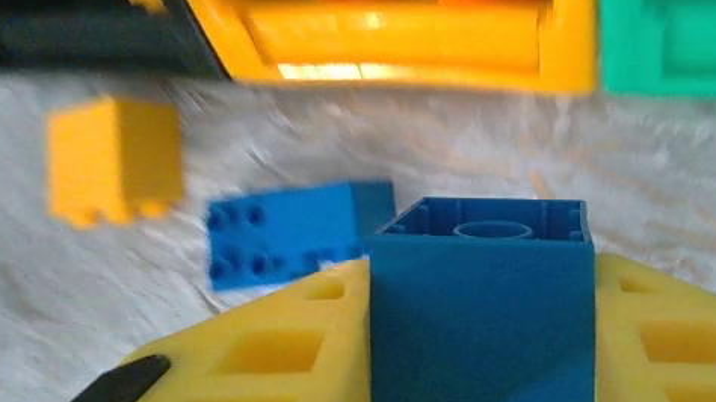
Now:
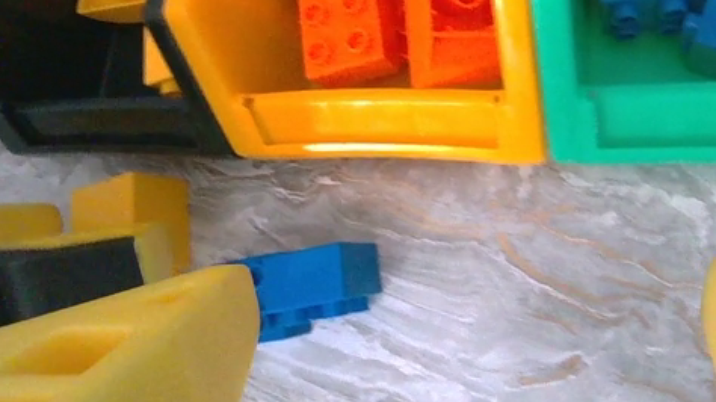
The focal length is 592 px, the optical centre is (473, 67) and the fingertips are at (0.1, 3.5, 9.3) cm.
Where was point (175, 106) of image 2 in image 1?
[159, 22]
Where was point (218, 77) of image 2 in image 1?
out of view
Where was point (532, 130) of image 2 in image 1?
[582, 54]
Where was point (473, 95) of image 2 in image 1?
[512, 12]
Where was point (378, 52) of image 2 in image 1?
out of view
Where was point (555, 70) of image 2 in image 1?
out of view
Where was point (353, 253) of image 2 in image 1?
[366, 192]
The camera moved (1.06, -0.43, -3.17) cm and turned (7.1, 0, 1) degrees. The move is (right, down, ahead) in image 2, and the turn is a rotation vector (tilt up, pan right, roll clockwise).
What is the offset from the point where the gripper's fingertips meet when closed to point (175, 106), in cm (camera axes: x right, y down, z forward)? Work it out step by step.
Match in image 1: (159, 22)
Lens distortion: small
Without the rotation = (159, 22) rotated by (-7.1, 0, -1) degrees = (159, 101)
Disparity in x = 159 − 175 = -16 px
Pixels from centre = 159 − 473 = -314 px
Depth = (focal length × move right − pixels from centre × move ahead) / disparity = (592 × 1.06 − (-314) × (-3.17)) / (-16) = (627.52 − 995.38) / (-16) = -367.86 / (-16) = 23.0 cm
Right of the camera = (x − centre x) × depth / focal length = (175 − 473) × 23.0 / 592 = -11.6 cm
Down from the camera = (y − centre y) × depth / focal length = (106 − 67) × 23.0 / 592 = 1.5 cm
From the fingertips = (right, down, depth) − fingertips = (-11.6, 1.5, 23.0) − (0.1, 3.5, 9.3) = (-11.7, -2.0, 13.7) cm
Would the fingertips close on that exact spot? no
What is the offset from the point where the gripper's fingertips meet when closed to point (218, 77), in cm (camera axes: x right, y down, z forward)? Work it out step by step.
Match in image 1: out of view, so can't triangulate
Depth ≈ 20.5 cm
Right of the camera = (x − centre x) × depth / focal length = (218 − 473) × 20.5 / 592 = -8.8 cm
Down from the camera = (y − centre y) × depth / focal length = (77 − 67) × 20.5 / 592 = 0.3 cm
From the fingertips = (right, down, depth) − fingertips = (-8.8, 0.3, 20.5) − (0.1, 3.5, 9.3) = (-8.9, -3.2, 11.2) cm
Would the fingertips close on that exact spot? no
